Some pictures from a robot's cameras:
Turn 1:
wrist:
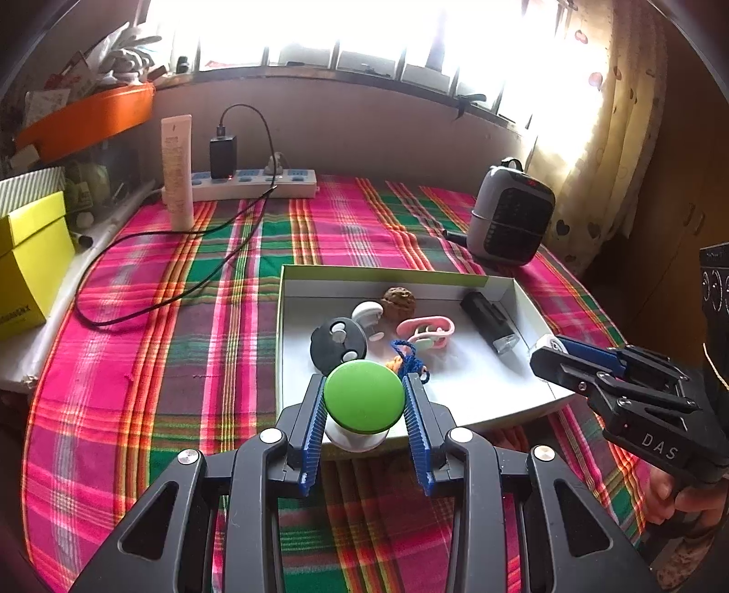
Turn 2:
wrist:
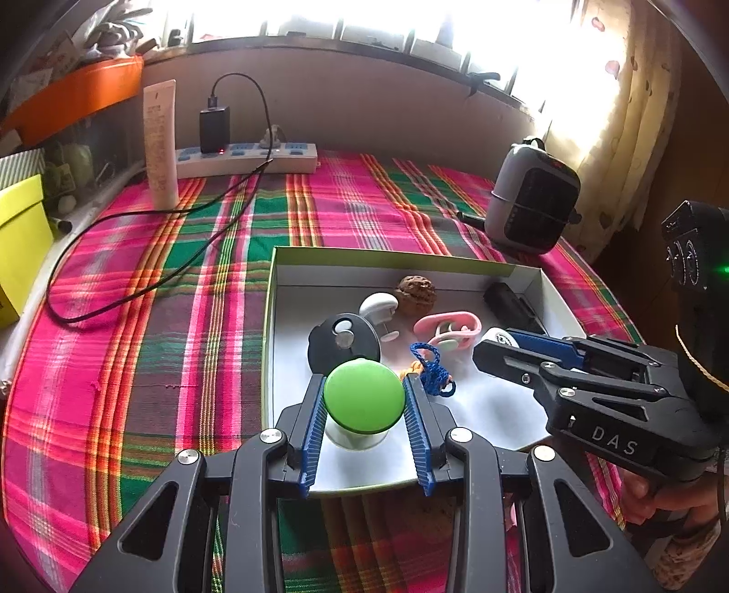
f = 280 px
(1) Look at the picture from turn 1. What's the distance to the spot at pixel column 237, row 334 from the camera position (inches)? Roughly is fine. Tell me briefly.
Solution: Close to 8 in.
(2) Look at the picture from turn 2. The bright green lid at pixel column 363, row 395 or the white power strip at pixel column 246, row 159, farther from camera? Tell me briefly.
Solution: That would be the white power strip.
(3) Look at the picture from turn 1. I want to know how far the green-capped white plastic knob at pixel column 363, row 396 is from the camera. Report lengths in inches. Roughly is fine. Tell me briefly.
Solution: Roughly 4 in from the viewpoint.
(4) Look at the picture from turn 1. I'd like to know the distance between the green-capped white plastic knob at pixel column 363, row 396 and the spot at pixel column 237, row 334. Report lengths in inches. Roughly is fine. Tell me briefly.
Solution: Just about 6 in.
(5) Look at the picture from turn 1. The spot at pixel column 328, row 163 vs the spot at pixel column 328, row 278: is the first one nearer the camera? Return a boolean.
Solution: False
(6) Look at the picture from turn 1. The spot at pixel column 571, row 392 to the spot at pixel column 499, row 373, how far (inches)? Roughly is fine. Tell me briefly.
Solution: Somewhere around 3 in.
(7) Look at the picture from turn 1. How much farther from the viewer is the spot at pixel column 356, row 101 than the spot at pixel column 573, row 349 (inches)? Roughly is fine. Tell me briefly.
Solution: by 12 in
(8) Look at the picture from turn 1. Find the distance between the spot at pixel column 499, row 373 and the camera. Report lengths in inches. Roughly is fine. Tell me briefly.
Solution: 9 in, roughly.
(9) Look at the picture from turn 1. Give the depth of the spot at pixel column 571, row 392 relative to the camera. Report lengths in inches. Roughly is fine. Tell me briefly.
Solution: About 7 in.
